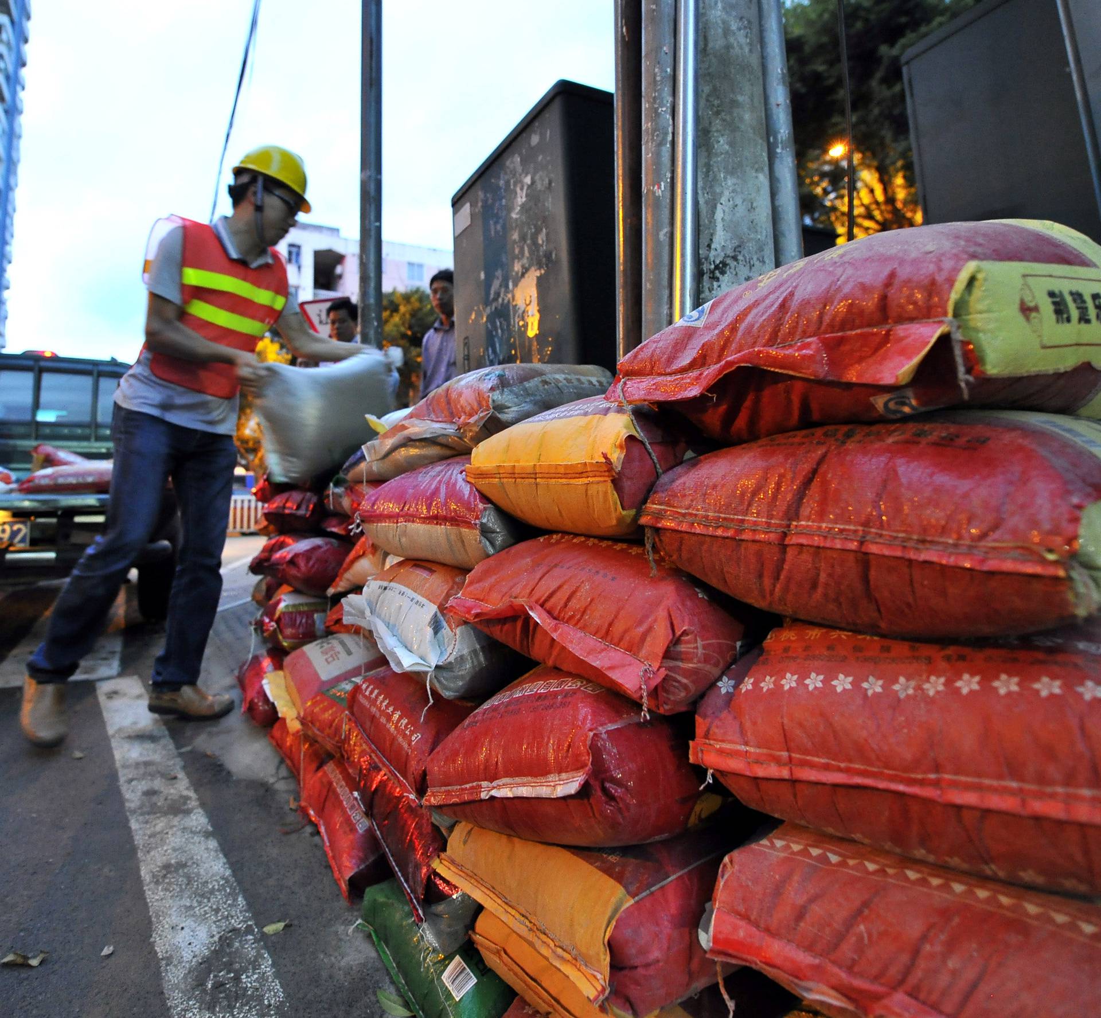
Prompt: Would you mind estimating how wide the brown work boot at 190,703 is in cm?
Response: 10

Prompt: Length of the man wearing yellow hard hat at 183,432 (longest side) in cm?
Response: 173

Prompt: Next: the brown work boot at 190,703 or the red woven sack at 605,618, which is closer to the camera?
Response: red woven sack

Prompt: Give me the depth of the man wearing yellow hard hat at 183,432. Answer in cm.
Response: 217

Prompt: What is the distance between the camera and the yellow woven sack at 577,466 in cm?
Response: 118

